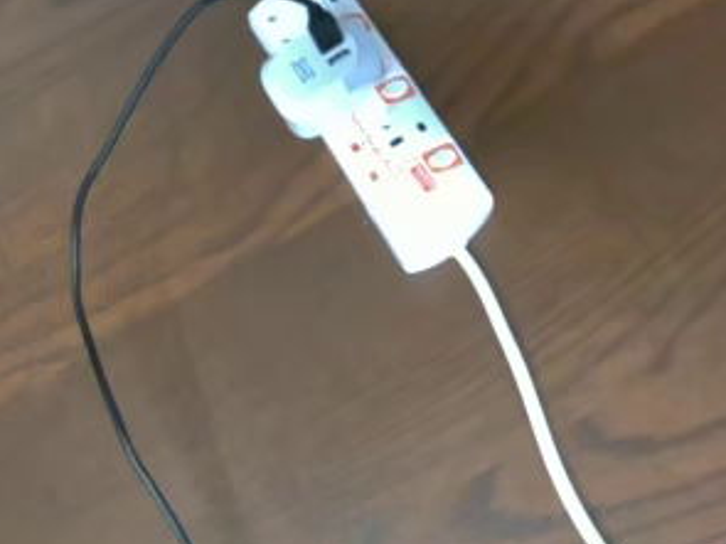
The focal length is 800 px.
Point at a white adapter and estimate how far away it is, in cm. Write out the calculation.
Location: (348, 99)
Endpoints: (330, 147), (417, 86)
Size in pixels = sqrt((417 - 330)**2 + (147 - 86)**2) = 106 px
True size ~ 6.5 cm
Depth = focal length * true size / size in pixels = 800 * 6.5 / 106 = 49.1 cm
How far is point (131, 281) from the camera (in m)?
0.519
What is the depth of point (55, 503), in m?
0.494
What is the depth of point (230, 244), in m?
0.511
